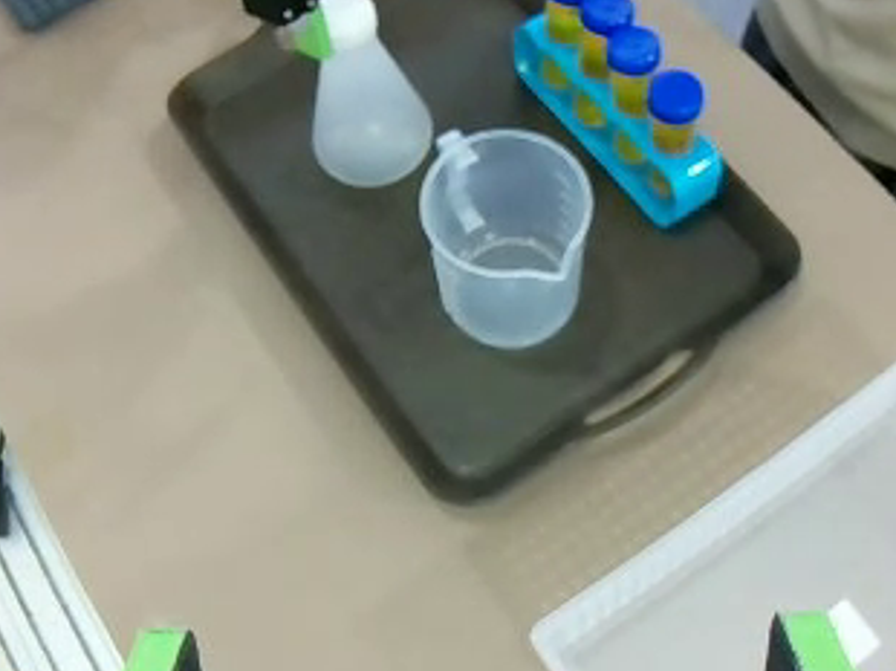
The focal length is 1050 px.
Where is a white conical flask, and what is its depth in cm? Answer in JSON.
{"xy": [374, 125], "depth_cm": 66.9}
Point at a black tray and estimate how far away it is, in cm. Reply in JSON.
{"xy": [478, 415], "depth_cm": 65.0}
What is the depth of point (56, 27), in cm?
81.4
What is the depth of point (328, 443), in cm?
65.3
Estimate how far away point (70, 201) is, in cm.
74.1
